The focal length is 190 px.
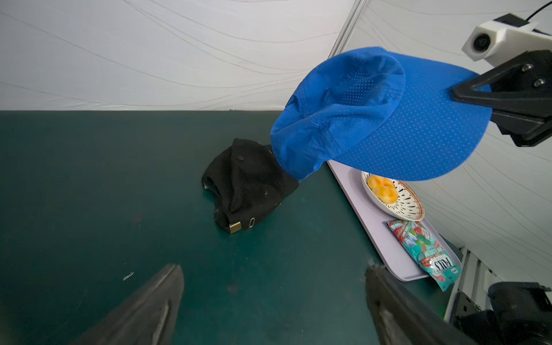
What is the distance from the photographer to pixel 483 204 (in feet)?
1.786

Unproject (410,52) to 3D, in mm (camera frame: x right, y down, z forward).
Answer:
(435, -337, 609)

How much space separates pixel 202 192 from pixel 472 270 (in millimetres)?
720

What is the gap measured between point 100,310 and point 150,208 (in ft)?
0.451

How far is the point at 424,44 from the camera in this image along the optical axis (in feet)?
1.909

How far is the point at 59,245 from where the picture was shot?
252 mm

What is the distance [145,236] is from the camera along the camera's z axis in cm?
29.6

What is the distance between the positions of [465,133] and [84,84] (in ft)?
2.089

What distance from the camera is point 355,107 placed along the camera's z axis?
0.678 feet

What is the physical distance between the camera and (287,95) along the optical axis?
2.589 feet

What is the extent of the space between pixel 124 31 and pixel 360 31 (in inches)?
28.62

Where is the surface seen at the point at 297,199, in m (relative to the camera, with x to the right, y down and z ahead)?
(0.059, 0.076, 0.470)

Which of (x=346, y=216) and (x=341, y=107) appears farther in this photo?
(x=346, y=216)

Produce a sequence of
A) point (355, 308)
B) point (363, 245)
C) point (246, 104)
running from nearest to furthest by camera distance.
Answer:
1. point (355, 308)
2. point (363, 245)
3. point (246, 104)

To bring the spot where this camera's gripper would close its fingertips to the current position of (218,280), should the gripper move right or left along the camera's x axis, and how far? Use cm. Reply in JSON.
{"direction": "left", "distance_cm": 8.1}

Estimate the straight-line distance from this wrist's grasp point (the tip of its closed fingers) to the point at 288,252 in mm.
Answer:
289

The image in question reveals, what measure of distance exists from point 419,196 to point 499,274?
0.861ft

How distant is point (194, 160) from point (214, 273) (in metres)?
0.234

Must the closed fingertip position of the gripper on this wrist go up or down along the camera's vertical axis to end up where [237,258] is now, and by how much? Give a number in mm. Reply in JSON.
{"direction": "down", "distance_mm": 94}

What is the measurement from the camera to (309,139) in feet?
0.754

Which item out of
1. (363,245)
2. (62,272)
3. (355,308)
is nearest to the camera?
(62,272)

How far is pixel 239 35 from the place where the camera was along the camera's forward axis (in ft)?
1.754

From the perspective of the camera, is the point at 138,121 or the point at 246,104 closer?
the point at 138,121

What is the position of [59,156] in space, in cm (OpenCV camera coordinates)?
(-36.7, -1.6, 33.2)

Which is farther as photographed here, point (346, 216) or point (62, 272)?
point (346, 216)

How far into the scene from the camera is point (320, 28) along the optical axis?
0.672 m

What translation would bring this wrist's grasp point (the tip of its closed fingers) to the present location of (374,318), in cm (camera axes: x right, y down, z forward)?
(4.6, 1.4, -0.8)
